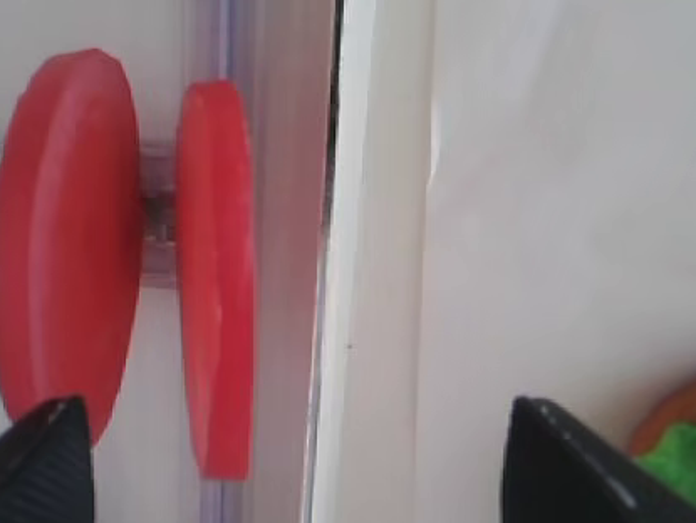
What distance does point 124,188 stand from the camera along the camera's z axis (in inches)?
7.23

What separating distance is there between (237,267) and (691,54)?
0.439ft

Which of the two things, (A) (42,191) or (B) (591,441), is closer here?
(B) (591,441)

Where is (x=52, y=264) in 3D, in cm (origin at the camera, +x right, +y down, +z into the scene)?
(-4.8, 0.0, 13.1)

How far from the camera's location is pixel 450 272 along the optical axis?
219 mm

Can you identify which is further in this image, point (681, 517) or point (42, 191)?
point (42, 191)

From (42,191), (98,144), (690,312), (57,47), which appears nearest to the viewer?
(42,191)

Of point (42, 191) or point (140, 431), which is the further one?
point (140, 431)

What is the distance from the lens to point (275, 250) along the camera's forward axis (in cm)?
21.4

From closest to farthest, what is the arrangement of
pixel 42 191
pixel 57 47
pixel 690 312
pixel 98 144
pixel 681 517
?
pixel 681 517 → pixel 42 191 → pixel 98 144 → pixel 57 47 → pixel 690 312

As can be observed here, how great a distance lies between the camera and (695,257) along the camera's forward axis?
0.219 m

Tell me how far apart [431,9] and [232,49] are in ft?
0.161

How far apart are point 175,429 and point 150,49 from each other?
0.105 m

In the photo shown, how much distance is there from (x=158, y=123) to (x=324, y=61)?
4.4 centimetres

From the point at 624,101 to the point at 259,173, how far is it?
0.092 meters

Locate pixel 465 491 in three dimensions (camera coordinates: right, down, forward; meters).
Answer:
(0.033, 0.066, 0.240)

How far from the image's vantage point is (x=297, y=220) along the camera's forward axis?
212 mm

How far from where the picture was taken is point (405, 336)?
225 millimetres

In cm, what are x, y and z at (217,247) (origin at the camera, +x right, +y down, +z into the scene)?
(-2.1, -0.2, 13.0)

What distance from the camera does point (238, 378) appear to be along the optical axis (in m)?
0.134

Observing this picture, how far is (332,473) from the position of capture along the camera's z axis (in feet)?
0.764

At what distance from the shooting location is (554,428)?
10.8 centimetres

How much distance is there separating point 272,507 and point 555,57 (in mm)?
145
